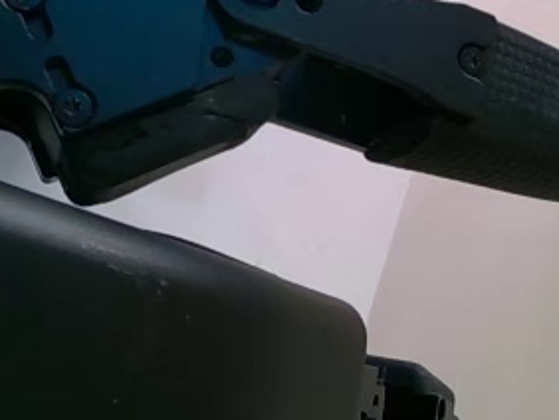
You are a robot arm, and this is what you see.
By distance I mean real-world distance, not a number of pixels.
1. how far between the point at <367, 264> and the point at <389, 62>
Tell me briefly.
They're about 52.2 cm apart.
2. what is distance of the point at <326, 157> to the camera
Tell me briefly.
The camera is 52.4 cm from the point at <326, 157>.
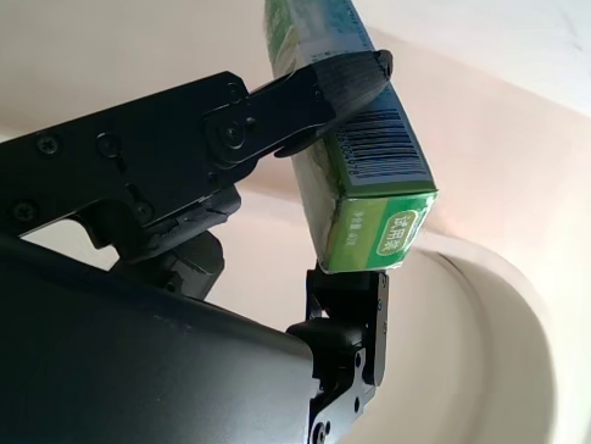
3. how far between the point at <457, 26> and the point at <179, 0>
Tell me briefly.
They're about 45.5 cm apart.
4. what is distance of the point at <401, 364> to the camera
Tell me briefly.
The camera is 117.5 cm from the point at <401, 364>.
